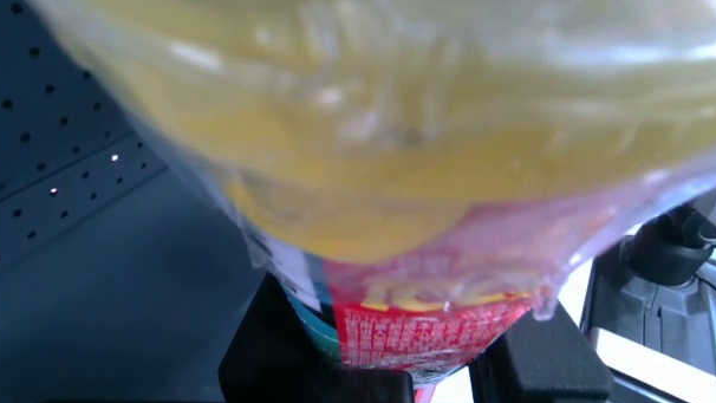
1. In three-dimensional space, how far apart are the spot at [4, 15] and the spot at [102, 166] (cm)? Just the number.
12.3
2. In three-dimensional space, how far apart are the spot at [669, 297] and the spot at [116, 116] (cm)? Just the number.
63.9
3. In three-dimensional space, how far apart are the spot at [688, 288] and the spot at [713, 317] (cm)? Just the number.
3.9
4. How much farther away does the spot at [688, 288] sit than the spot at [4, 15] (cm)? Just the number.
27.3
